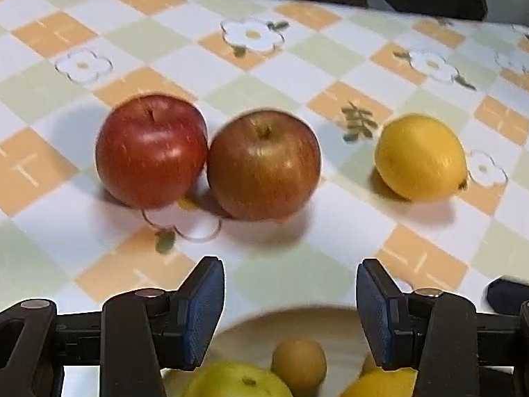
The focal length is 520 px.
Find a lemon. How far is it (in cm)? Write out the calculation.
Pixel: (421, 158)
Edges: (374, 158), (466, 158)
Apparent size = 466 − 374 = 92 px
Physical size ≈ 6.1 cm
Depth = focal length × physical size / apparent size = 520 × 6.1 / 92 = 34.5 cm
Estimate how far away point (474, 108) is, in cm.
46.4
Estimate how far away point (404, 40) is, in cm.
52.9
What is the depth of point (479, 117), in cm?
45.6
